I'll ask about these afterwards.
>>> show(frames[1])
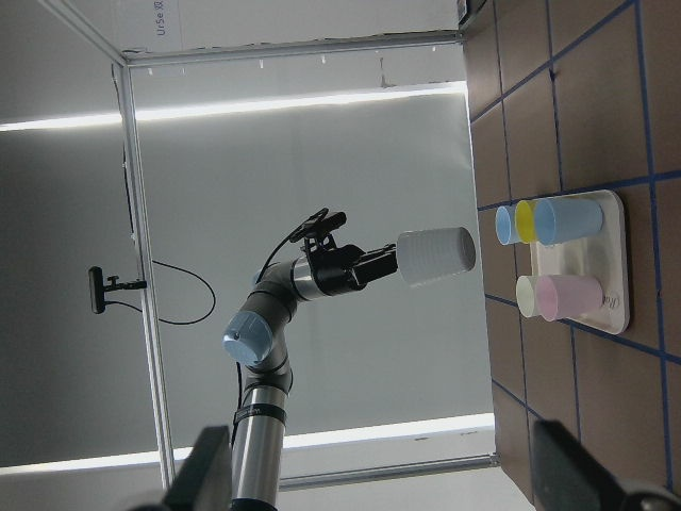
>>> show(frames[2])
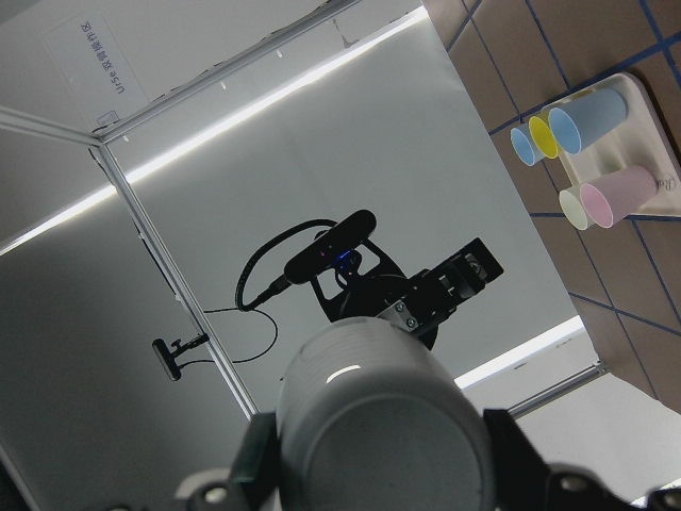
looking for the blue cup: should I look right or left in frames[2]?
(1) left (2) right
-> 2
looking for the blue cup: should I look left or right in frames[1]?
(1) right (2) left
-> 1
